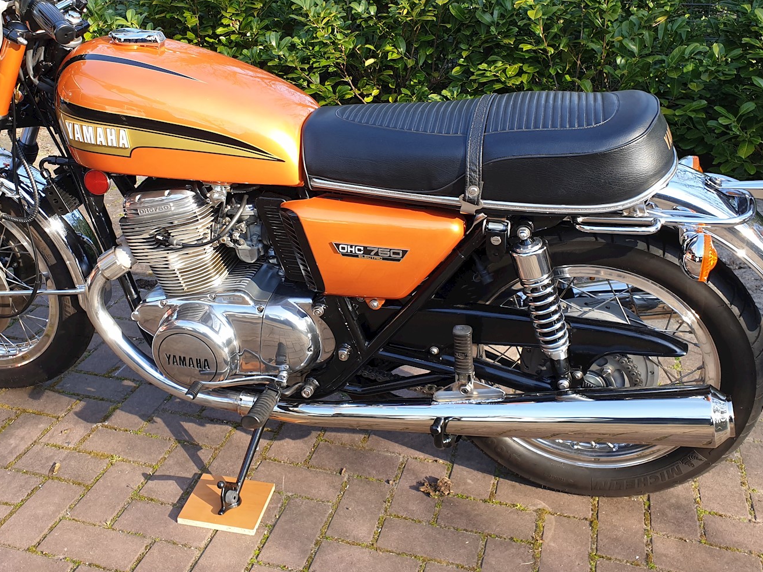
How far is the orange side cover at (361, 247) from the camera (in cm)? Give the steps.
Edges: (281, 211), (464, 232)
True size ≈ 34.8 cm
Size in pixels = √((464 - 281)² + (232 - 211)²) = 184 px
Focal length ≈ 840 px
Depth = focal length × true size / size in pixels = 840 × 34.8 / 184 = 158.9 cm
